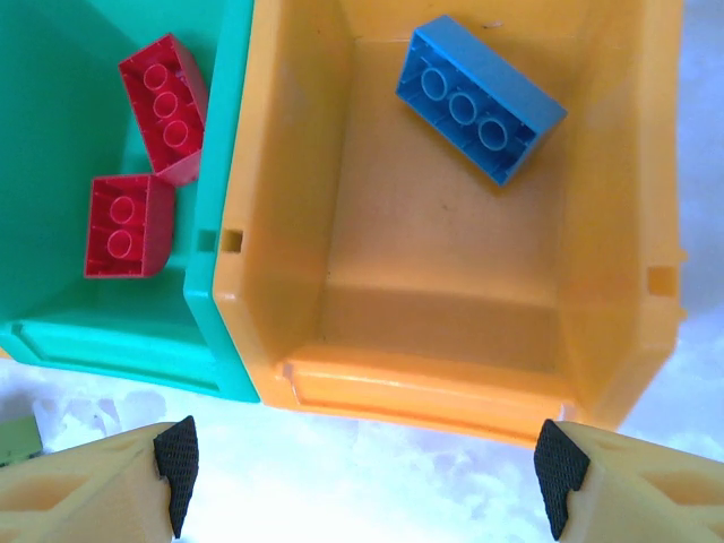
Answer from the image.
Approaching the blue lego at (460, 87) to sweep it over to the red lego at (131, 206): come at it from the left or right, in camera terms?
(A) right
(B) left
A
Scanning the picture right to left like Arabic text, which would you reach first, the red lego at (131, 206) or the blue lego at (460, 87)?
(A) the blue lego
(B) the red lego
A
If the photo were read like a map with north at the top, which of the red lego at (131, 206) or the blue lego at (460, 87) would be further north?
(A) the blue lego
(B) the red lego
A
